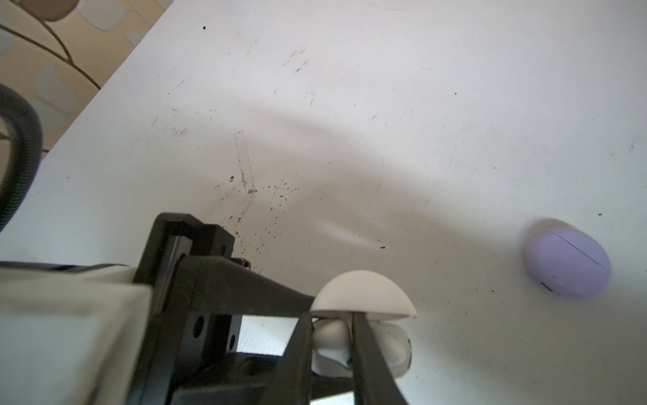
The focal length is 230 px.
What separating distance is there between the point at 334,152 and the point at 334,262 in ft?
0.367

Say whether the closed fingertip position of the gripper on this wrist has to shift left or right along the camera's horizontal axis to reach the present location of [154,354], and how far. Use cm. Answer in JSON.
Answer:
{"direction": "left", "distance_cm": 6.7}

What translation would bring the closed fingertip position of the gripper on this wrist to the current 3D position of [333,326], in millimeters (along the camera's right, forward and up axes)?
(2, -2, 1)

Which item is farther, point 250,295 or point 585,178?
point 585,178

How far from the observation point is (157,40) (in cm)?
38.8

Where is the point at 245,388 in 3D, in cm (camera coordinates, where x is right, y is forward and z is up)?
(-3.2, 8.7, -6.8)

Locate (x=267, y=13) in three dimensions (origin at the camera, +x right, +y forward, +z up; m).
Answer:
(-0.098, 0.361, 0.274)

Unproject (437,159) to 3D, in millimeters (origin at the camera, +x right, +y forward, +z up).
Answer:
(111, 230, 36)

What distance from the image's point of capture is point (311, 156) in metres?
0.256

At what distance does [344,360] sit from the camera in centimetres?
9.3

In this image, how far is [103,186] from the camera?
0.974 ft

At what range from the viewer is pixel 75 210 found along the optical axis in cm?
29.1

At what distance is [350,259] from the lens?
21.1cm

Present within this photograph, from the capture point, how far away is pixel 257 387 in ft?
0.286

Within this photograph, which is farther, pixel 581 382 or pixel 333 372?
pixel 581 382

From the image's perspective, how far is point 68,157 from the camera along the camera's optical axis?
12.97 inches

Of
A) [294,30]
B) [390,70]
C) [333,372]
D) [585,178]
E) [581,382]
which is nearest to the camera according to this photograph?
[333,372]

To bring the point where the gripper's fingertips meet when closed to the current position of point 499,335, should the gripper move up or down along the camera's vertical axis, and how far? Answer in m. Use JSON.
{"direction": "down", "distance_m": 0.048}

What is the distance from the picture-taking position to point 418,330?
18.4 centimetres

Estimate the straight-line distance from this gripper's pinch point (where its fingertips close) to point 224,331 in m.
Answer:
0.057

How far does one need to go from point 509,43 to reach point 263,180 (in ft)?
1.055

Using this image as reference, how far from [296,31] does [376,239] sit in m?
0.307

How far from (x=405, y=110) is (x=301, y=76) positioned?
14.3 cm

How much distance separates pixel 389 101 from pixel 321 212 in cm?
14.5

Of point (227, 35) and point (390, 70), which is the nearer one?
point (390, 70)

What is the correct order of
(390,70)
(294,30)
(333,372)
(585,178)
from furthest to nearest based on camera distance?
(294,30) → (390,70) → (585,178) → (333,372)

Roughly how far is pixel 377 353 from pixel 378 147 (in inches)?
7.95
